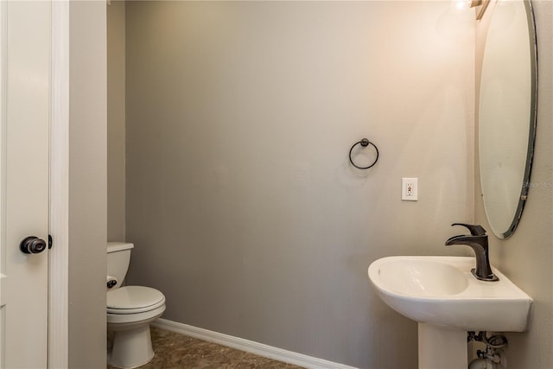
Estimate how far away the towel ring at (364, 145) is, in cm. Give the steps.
Opposite edges: (363, 138), (363, 170)
Actual size ≈ 18.1 cm
Apparent size = 170 - 138 = 32 px
Focal length ≈ 290 px
Depth = focal length · actual size / apparent size = 290 · 18.1 / 32 = 164.0 cm
